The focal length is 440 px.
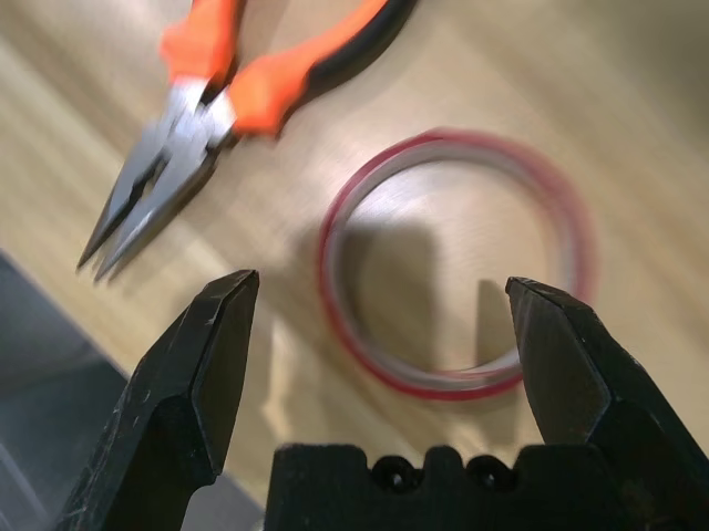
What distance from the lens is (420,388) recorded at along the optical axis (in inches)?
5.86

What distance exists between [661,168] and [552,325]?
8.3 centimetres

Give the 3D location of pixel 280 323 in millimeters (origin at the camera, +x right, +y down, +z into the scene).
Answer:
(-23, 21, 152)

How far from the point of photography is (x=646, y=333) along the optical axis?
0.144 meters

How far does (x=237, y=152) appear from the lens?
0.500ft

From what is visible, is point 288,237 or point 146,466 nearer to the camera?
point 146,466

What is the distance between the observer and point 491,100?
0.481 feet

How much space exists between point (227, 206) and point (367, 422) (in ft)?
0.293

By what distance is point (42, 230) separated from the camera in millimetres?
155

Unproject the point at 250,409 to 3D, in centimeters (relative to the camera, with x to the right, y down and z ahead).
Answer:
(-3.4, 5.1, 15.3)

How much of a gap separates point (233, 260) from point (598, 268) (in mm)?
124

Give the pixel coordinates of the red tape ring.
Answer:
(454,260)

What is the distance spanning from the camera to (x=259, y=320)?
152 millimetres

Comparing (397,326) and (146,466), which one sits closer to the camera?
(146,466)

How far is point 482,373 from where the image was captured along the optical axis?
148 millimetres

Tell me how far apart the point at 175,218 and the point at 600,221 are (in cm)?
14.6

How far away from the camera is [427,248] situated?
5.87 inches

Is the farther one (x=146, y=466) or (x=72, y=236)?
(x=72, y=236)
